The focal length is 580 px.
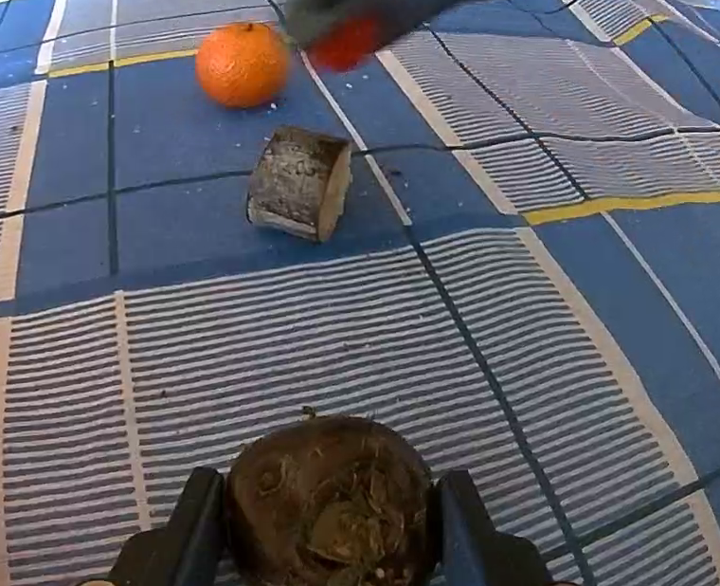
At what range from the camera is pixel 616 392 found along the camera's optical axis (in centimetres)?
15.4

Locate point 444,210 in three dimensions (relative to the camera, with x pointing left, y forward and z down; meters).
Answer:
(-0.030, 0.201, -0.029)

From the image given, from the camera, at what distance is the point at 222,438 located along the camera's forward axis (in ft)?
0.438

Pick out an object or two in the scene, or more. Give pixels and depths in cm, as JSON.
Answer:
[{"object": "table", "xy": [661, 335], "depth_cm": 17.0}]

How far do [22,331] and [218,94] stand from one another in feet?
0.418

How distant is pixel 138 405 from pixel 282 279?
57mm

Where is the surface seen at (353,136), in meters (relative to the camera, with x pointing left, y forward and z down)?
(0.002, 0.228, -0.063)

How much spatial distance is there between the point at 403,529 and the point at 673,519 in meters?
0.081

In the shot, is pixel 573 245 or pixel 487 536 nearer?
pixel 487 536

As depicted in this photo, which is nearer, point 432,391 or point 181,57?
point 432,391

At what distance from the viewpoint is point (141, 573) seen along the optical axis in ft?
0.249

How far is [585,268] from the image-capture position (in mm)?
188

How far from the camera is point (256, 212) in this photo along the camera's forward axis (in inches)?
6.84

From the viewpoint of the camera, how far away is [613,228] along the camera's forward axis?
20.4 centimetres

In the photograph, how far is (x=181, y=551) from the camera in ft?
0.270

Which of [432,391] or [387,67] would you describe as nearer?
[432,391]

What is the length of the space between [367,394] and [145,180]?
0.382ft

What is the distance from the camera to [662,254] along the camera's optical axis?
7.80 inches
